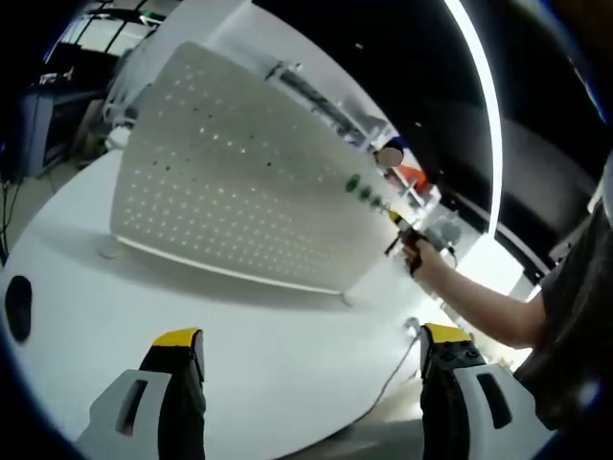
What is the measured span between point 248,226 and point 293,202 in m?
0.100

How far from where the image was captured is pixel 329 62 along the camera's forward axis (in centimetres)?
213.5

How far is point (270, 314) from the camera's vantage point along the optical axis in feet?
1.351

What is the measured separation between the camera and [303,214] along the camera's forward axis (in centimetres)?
42.3

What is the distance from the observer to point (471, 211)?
3926 millimetres

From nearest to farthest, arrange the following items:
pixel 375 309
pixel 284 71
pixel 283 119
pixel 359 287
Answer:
pixel 283 119
pixel 375 309
pixel 359 287
pixel 284 71

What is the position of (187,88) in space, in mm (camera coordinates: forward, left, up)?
(199, 179, 213)

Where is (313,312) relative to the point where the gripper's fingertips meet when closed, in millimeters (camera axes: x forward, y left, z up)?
(385, -13, -155)

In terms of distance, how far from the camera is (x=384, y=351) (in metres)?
0.524

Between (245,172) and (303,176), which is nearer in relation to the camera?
(245,172)

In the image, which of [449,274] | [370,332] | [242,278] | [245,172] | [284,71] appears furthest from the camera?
[284,71]

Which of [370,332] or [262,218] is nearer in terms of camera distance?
[262,218]

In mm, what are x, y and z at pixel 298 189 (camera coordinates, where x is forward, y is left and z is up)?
(383, 22, 87)

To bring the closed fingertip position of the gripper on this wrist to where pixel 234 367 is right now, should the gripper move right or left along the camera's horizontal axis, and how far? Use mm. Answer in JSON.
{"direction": "left", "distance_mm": 116}

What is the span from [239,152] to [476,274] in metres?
5.446

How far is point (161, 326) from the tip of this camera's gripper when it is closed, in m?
0.262

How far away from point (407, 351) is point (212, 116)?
0.862 meters

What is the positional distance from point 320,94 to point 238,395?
2.634 m

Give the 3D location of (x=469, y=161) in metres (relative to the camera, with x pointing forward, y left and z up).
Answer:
(2.503, -2.730, 1.247)

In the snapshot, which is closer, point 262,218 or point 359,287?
point 262,218

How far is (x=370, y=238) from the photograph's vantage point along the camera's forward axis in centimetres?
56.8

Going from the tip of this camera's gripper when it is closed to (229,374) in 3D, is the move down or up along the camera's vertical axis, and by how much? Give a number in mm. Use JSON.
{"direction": "down", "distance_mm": 161}

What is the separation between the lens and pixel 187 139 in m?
0.246

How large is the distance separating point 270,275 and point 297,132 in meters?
0.333

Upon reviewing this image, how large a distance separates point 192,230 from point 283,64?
2154 mm

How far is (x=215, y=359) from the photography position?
9.71 inches

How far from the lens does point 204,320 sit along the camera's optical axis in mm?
295
